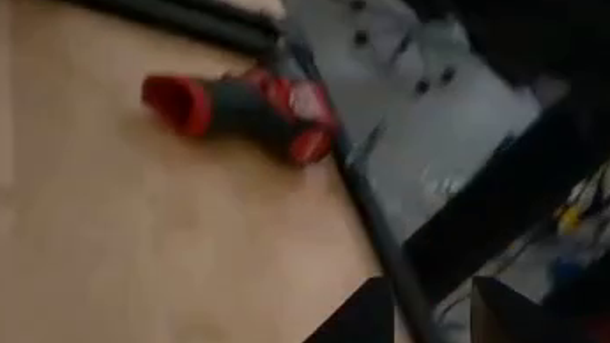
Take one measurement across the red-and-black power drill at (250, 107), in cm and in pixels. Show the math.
Real span ≈ 17.0 cm
Edges: (146, 79), (335, 131)
Span in the image = √((335 - 146)² + (131 - 79)²) = 196 px
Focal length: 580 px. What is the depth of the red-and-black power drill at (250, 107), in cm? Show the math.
Distance = focal length × real span / span in the image = 580 × 17.0 / 196 = 50.3 cm
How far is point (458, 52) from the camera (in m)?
3.641
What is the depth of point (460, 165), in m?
2.662
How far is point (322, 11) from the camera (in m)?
2.810
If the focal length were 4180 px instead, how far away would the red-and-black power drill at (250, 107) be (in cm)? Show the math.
Distance = focal length × real span / span in the image = 4180 × 17.0 / 196 = 362.6 cm
